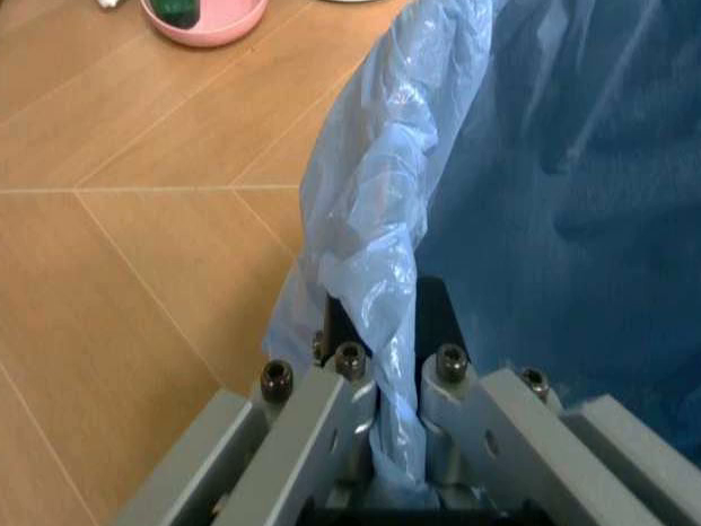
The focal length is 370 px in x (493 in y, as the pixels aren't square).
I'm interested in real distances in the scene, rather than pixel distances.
1. Can you estimate how far point [314, 445] is from point [103, 386]?
409 mm
2. Can you estimate how far point [572, 67] is from point [518, 356]?
134 mm
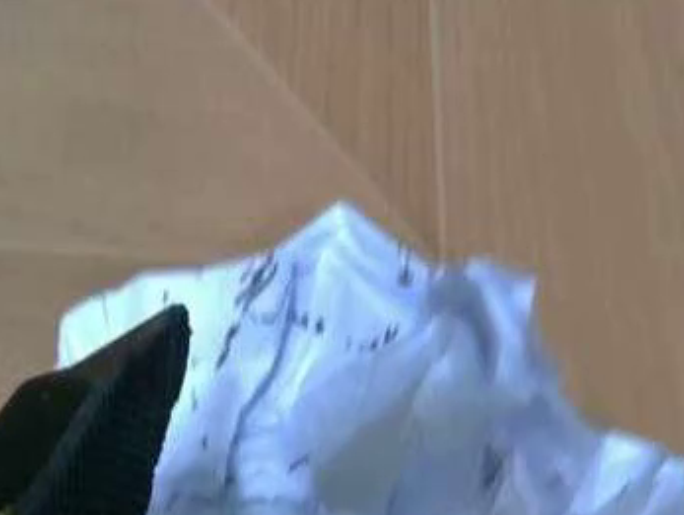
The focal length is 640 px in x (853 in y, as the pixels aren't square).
3. Can you estimate how far point [489, 12] is from point [637, 289]?
114 mm
4. Can you estimate how far point [399, 225] is from point [231, 340]?
87 mm
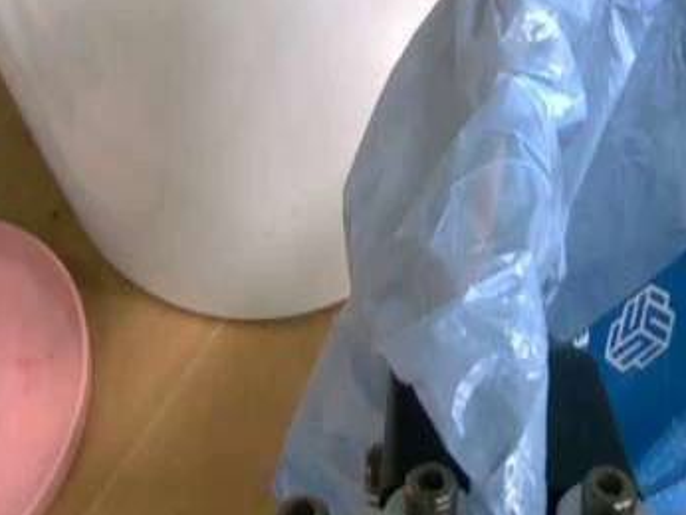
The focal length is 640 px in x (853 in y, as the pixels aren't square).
5. Can you estimate how far point [177, 460] is from point [516, 434]?
380 mm
6. Can you estimate how far point [135, 143] is from point [225, 30]?
92 mm
